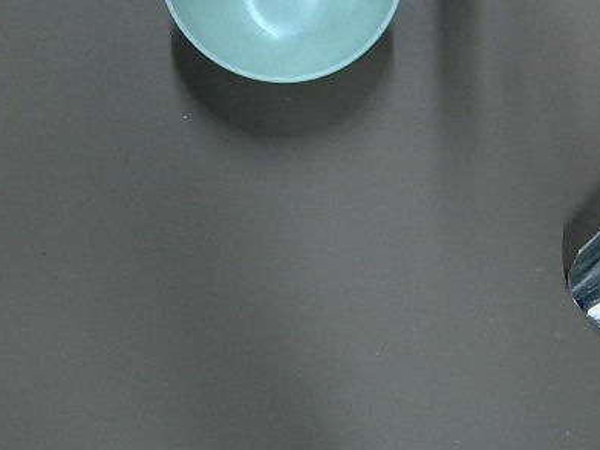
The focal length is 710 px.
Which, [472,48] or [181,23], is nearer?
[181,23]

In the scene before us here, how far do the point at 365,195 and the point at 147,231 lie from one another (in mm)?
136

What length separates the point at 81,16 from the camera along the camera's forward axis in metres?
0.448

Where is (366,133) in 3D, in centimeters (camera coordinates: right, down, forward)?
(4.2, -5.7, 44.0)

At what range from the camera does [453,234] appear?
1.432 feet

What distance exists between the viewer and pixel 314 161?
44.1 cm

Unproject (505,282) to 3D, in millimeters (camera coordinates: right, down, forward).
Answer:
(129, 36, 435)

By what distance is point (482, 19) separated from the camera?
438 millimetres

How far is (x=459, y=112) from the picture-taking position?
0.438m

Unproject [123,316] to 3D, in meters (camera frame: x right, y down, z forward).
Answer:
(-0.108, 0.056, 0.444)

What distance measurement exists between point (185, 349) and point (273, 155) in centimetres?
13.2

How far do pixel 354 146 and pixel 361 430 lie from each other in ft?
0.583

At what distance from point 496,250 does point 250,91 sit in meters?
0.182

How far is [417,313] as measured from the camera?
0.437 m

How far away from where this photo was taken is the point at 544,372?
433 millimetres

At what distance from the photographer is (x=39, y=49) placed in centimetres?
44.8

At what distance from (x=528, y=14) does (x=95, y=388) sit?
0.355 m

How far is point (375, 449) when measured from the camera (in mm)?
437

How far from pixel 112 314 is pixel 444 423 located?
0.712ft
